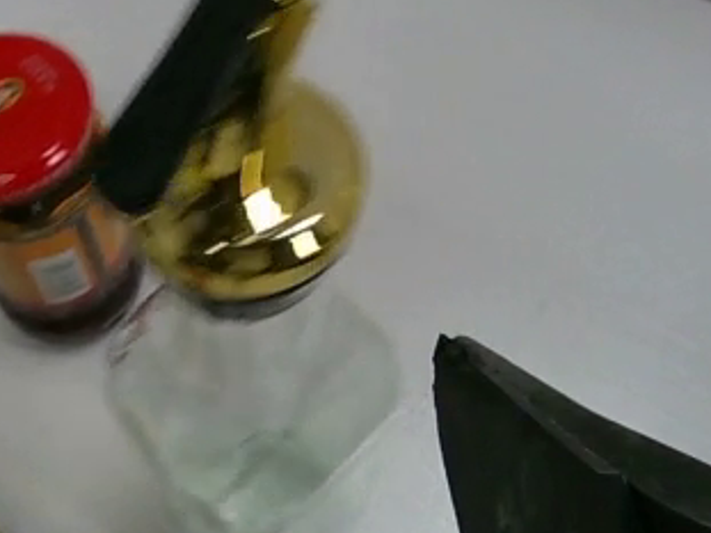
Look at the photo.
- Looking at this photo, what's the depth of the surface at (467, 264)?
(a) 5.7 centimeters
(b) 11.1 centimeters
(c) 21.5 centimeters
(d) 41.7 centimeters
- d
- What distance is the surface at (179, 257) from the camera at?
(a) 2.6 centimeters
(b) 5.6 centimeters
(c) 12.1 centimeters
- c
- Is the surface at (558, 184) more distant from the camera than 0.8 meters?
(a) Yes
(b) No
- b
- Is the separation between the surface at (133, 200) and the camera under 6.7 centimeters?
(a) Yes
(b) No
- b
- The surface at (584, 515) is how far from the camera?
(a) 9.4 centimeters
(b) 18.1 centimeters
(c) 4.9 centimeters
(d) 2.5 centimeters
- a
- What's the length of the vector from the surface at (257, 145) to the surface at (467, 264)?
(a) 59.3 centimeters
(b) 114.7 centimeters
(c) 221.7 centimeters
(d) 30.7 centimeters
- d
